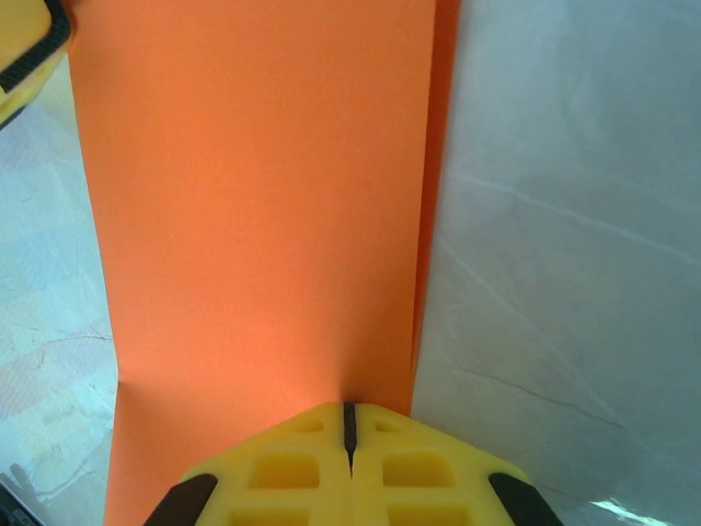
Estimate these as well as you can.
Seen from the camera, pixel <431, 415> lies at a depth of 8 centimeters.
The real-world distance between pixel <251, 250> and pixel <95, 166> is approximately 6 centimeters.
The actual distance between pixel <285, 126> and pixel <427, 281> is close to 4 centimeters.
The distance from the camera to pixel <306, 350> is 9 centimeters.
